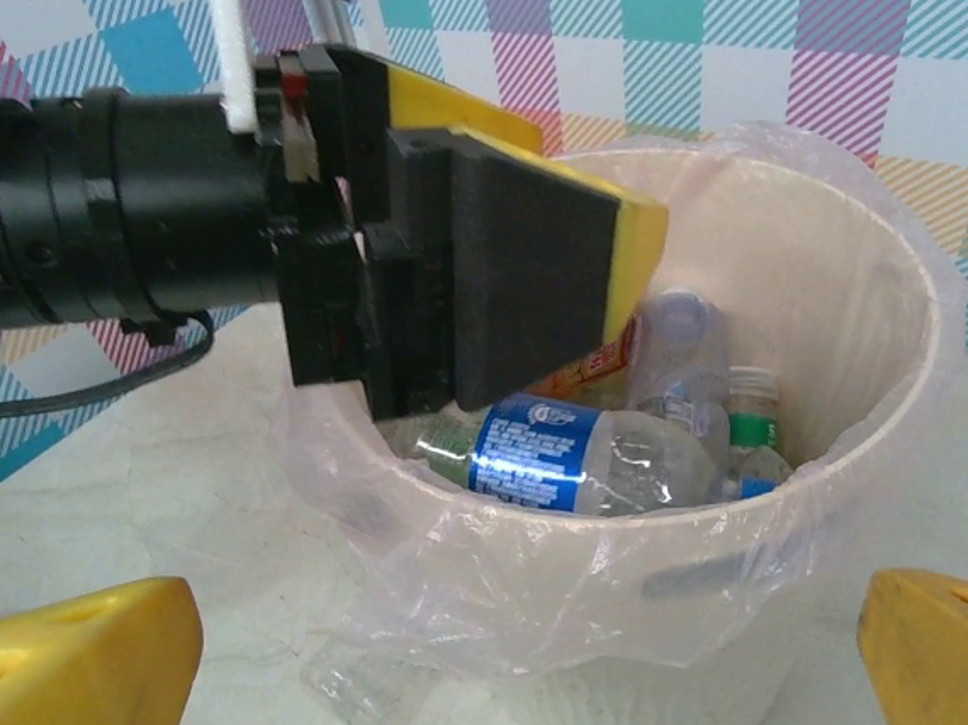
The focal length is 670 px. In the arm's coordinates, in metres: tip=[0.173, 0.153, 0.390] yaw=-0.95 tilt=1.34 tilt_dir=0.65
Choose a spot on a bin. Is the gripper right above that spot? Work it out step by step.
Bin: pixel (632, 637)
Spot straight below the gripper: below the picture
Gap right in the picture ≈ 0.020 m
Gap up in the picture ≈ 0.053 m
Picture right, in the arm's axes = (cos(yaw), sin(yaw)) = (cos(-0.95), sin(-0.95)) = (0.582, -0.813)
Picture up, in the arm's axes = (-sin(yaw), cos(yaw)) = (0.813, 0.582)
Move = gap right · picture right + gap up · picture up = 0.020 · (0.582, -0.813) + 0.053 · (0.813, 0.582) = (0.055, 0.015) m
Goal = tip + move = (0.173, 0.153) + (0.055, 0.015) = (0.228, 0.168) m
Length of the move = √(0.055² + 0.015²) = 0.057 m
Lined up (within 0.02 m)? 0.057 ≥ 0.02, so no
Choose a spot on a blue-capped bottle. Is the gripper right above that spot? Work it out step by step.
Blue-capped bottle: pixel (542, 454)
Spot straight below the gripper: below the picture
Gap right in the picture ≈ -0.005 m
Gap up in the picture ≈ 0.122 m
Picture right, in the arm's axes = (cos(yaw), sin(yaw)) = (cos(-0.95), sin(-0.95)) = (0.582, -0.813)
Picture up, in the arm's axes = (-sin(yaw), cos(yaw)) = (0.813, 0.582)
Move = gap right · picture right + gap up · picture up = -0.005 · (0.582, -0.813) + 0.122 · (0.813, 0.582) = (0.096, 0.075) m
Goal = tip + move = (0.173, 0.153) + (0.096, 0.075) = (0.269, 0.228) m
Length of the move = √(0.096² + 0.075²) = 0.122 m
Lined up (within 0.02 m)? 0.122 ≥ 0.02, so no
